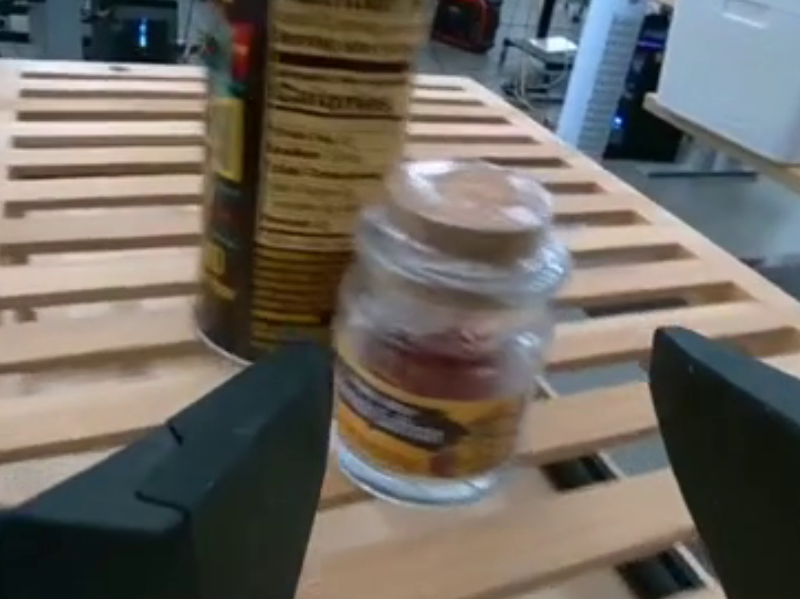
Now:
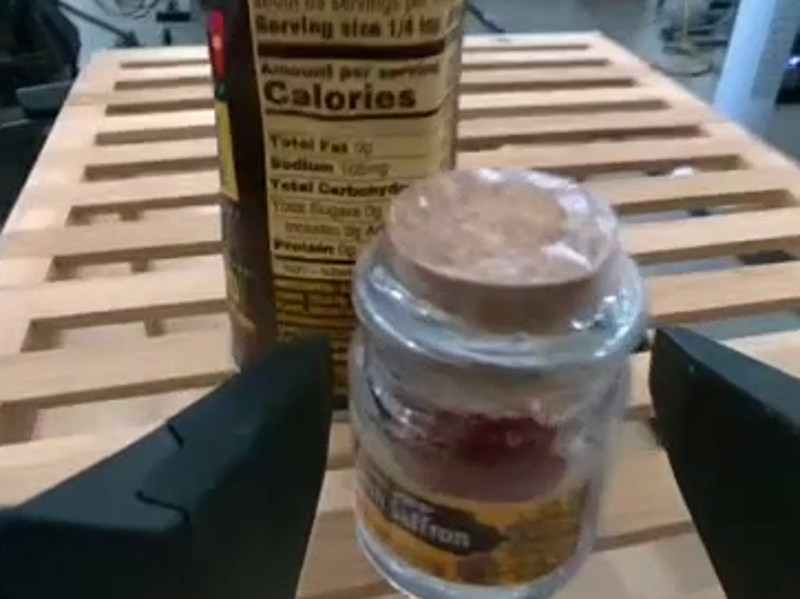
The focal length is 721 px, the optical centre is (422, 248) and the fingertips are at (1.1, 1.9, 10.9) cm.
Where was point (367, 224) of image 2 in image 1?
[342, 202]
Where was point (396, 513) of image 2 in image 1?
[379, 419]
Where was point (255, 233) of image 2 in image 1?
[244, 209]
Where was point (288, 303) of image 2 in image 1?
[266, 271]
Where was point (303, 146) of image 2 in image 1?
[298, 137]
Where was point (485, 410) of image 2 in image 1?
[459, 326]
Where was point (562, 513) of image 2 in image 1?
[509, 414]
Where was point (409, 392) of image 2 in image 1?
[401, 314]
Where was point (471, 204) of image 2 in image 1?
[448, 178]
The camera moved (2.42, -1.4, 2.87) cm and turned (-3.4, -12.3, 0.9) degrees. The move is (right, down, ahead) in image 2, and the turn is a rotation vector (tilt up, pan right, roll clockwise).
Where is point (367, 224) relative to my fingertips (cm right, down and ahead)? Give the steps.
Match in image 1: (342, 202)
Lens distortion: small
Corrected for the turn = (342, 202) rotated by (3.4, 12.3, -0.9) degrees = (496, 159)
Shift in x = 496 - 367 = 129 px
Pixels from centre = 496 - 422 = 74 px
Depth = (focal length · move right - pixels from centre · move ahead) / shift = (721 · 2.42 - 74 · 2.87) / 129 = (1744.82 - 212.38) / 129 = 1532.44 / 129 = 11.9 cm
Right of the camera = (x - centre x) · depth / focal length = (367 - 422) · 11.9 / 721 = -0.9 cm
Down from the camera = (y - centre y) · depth / focal length = (224 - 248) · 11.9 / 721 = -0.4 cm
Offset = (right, down, depth) - fingertips = (-0.9, -0.4, 11.9) - (1.1, 1.9, 10.9) = (-2.0, -2.3, 1.0) cm
Between the fingers? no
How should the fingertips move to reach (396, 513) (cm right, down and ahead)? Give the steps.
Match in image 1: (379, 419)
Lens distortion: small
Corrected for the turn = (379, 419) rotated by (3.4, 12.3, -0.9) degrees = (537, 375)
Shift in x = 537 - 396 = 141 px
Pixels from centre = 537 - 422 = 115 px
Depth = (focal length · move right - pixels from centre · move ahead) / shift = (721 · 2.42 - 115 · 2.87) / 141 = (1744.82 - 330.05) / 141 = 1414.77 / 141 = 10.0 cm
Right of the camera = (x - centre x) · depth / focal length = (396 - 422) · 10.0 / 721 = -0.4 cm
Down from the camera = (y - centre y) · depth / focal length = (513 - 248) · 10.0 / 721 = 3.7 cm
Offset = (right, down, depth) - fingertips = (-0.4, 3.7, 10.0) - (1.1, 1.9, 10.9) = (-1.5, 1.8, -0.9) cm
Between the fingers? maybe
